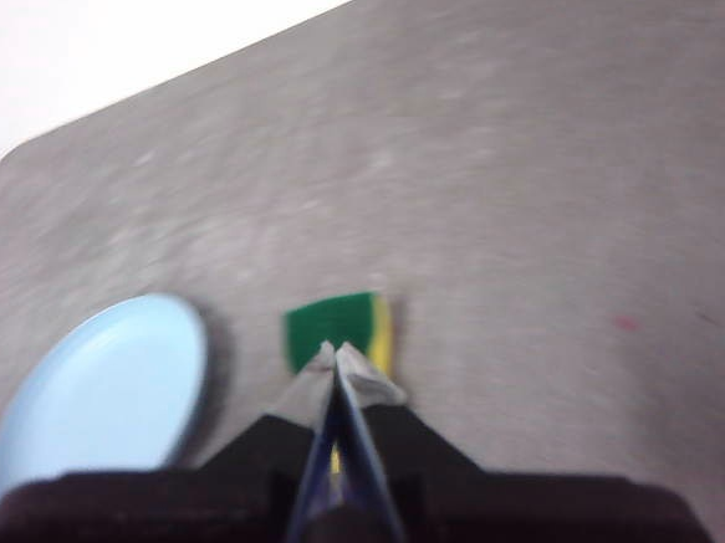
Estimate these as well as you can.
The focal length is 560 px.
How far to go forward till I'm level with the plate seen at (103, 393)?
Something like 27.3 centimeters.

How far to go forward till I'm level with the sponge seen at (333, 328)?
Something like 19.1 centimeters.

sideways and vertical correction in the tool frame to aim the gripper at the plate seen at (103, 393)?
To line the gripper up with the plate seen at (103, 393) in its own frame, it should move 18.9 centimeters to the left and 20.0 centimeters down.

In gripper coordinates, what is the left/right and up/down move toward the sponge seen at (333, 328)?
To line the gripper up with the sponge seen at (333, 328) in its own frame, it should move 0.1 centimeters to the left and 9.6 centimeters down.

